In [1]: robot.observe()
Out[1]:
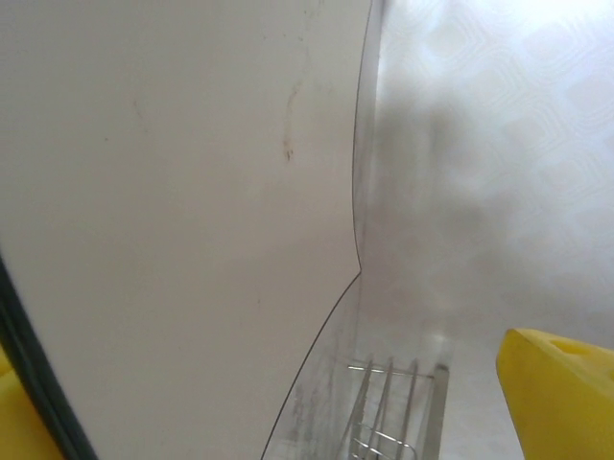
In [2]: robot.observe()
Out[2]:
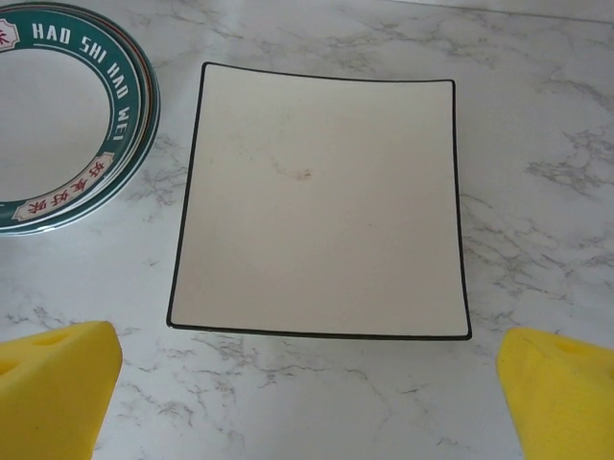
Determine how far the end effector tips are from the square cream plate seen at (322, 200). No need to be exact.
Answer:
22 cm
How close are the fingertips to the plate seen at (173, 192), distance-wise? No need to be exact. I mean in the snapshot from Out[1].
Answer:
6 cm
